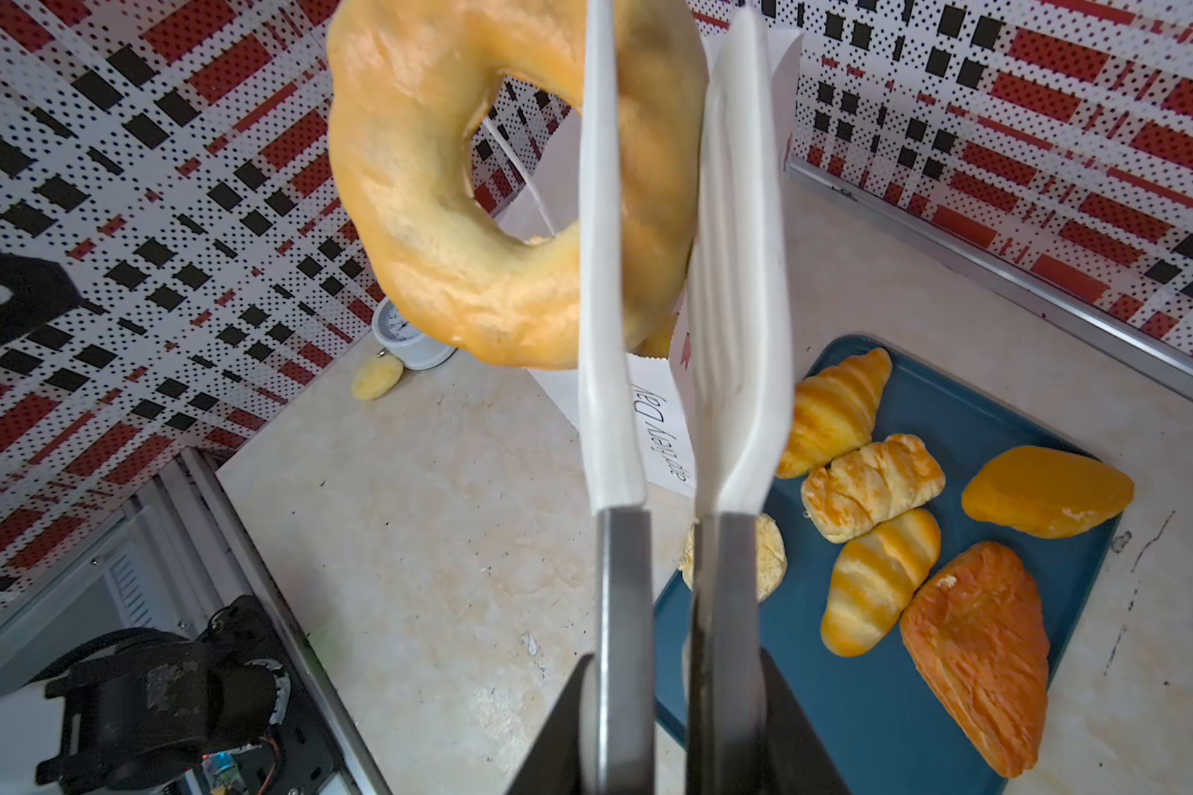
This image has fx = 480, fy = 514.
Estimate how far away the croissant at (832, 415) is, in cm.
40.6
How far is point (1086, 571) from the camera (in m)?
0.381
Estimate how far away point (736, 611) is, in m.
0.071
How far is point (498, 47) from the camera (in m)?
0.110
